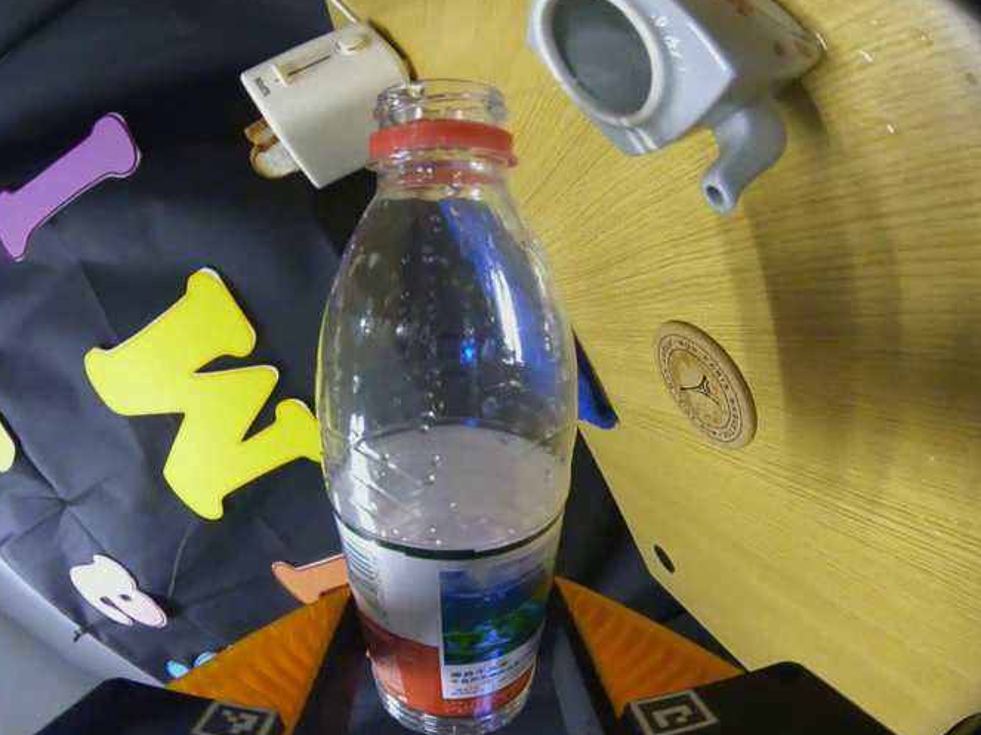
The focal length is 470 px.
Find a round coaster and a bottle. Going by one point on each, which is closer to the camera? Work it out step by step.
Round coaster: at (700, 373), depth: about 29.4 cm
Bottle: at (443, 358), depth: about 8.8 cm
Depths: 8.8 < 29.4
Closer: bottle
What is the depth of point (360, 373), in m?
0.092
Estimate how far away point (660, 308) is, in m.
0.294
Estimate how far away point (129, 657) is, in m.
0.790
